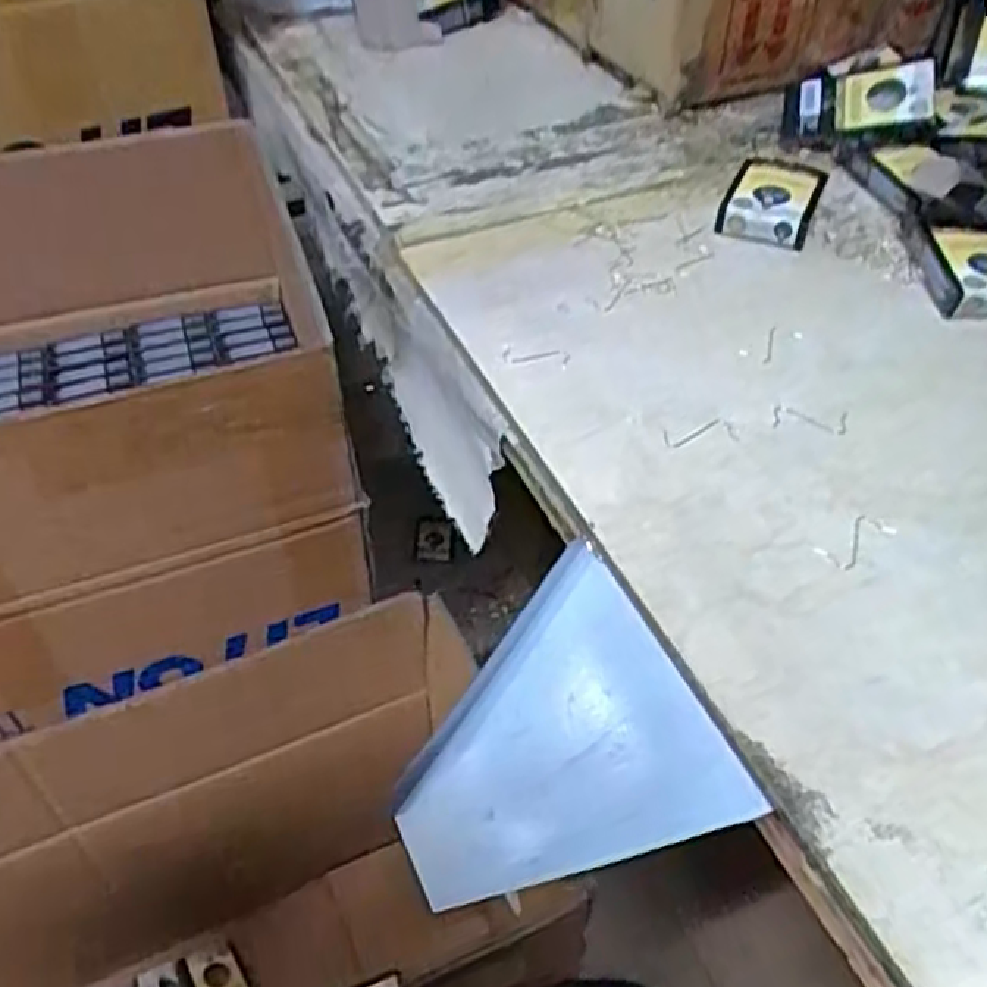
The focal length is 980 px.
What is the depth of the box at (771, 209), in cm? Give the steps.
Endpoints: (726, 192), (812, 216)
True size ≈ 5.6 cm
Size in pixels = √((812 - 726)² + (216 - 192)²) = 89 px
Depth = focal length · true size / size in pixels = 980 · 5.6 / 89 = 61.7 cm
